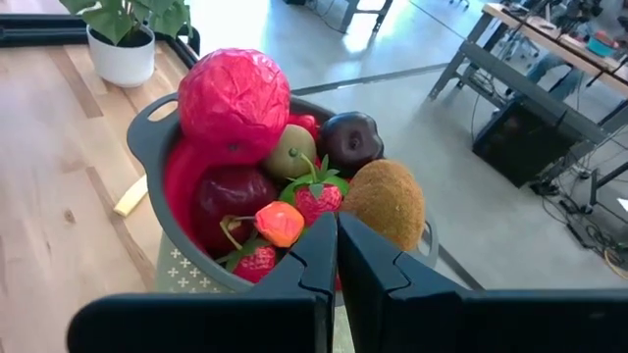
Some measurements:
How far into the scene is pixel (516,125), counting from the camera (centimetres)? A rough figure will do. 228 centimetres
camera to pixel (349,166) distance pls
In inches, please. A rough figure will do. 10 inches
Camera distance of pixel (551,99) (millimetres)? 2218 millimetres
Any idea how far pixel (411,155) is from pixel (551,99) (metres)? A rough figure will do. 1.05 metres
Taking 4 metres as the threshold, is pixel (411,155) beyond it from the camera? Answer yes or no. no
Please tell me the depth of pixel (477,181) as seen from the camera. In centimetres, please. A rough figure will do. 229 centimetres
